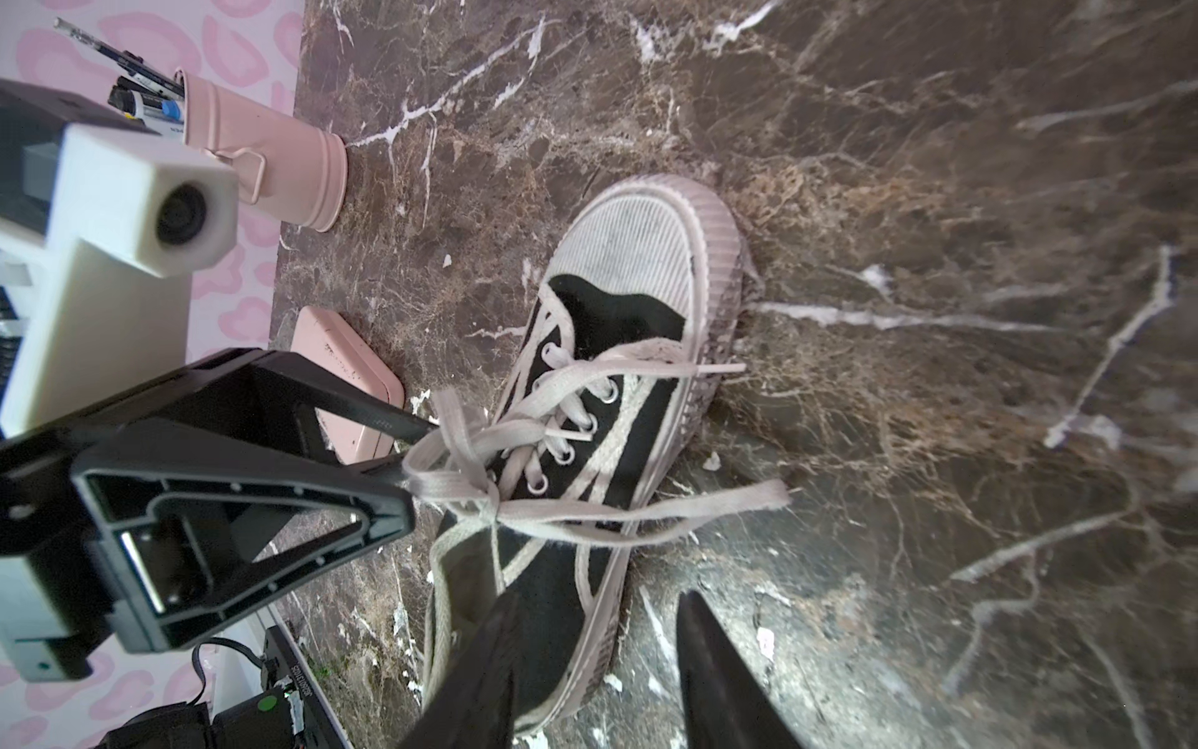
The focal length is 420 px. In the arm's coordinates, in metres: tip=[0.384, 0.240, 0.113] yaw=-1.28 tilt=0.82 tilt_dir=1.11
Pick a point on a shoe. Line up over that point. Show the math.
Shoe: at (546, 479)
Spot straight below the gripper: (743, 516)
Error right in the image ≈ -0.060 m
Error up in the image ≈ 0.016 m
Image right, in the arm's axes = (cos(yaw), sin(yaw)) = (cos(-1.28), sin(-1.28)) = (0.287, -0.958)
Image up, in the arm's axes = (-sin(yaw), cos(yaw)) = (0.958, 0.287)
Move = error right × image right + error up × image up = -0.060 × (0.287, -0.958) + 0.016 × (0.958, 0.287) = (-0.002, 0.062) m
Goal = tip + move = (0.384, 0.240) + (-0.002, 0.062) = (0.382, 0.302) m
Distance to move = √((-0.002)² + 0.062²) = 0.062 m
Lined up already (within 0.02 m)? 0.062 ≥ 0.02, so no
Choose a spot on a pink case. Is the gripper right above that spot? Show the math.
Pink case: at (326, 339)
Spot straight below the gripper: (743, 516)
Error right in the image ≈ -0.340 m
Error up in the image ≈ 0.094 m
Image right, in the arm's axes = (cos(yaw), sin(yaw)) = (cos(-1.28), sin(-1.28)) = (0.287, -0.958)
Image up, in the arm's axes = (-sin(yaw), cos(yaw)) = (0.958, 0.287)
Move = error right × image right + error up × image up = -0.340 × (0.287, -0.958) + 0.094 × (0.958, 0.287) = (-0.008, 0.353) m
Goal = tip + move = (0.384, 0.240) + (-0.008, 0.353) = (0.376, 0.593) m
Distance to move = √((-0.008)² + 0.353²) = 0.353 m
Lined up (within 0.02 m)? 0.353 ≥ 0.02, so no
